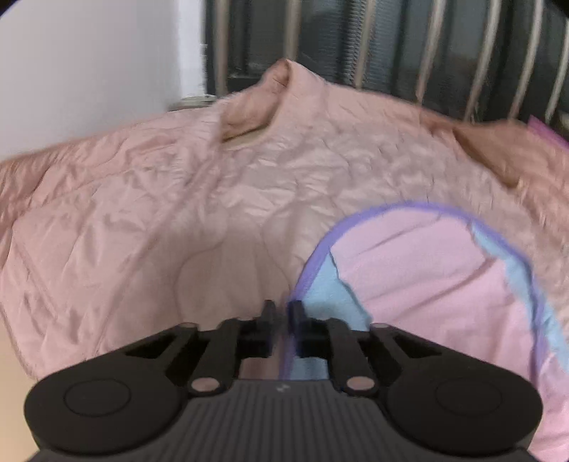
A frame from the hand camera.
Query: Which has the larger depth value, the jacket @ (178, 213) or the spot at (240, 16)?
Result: The spot at (240, 16)
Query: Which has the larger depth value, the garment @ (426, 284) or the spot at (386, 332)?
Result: The garment @ (426, 284)
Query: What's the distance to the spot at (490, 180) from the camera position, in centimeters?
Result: 32.3 centimeters
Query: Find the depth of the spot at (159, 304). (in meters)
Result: 0.151 meters
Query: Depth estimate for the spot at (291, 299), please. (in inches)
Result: 6.6 inches
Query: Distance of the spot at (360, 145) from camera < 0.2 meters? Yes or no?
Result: No
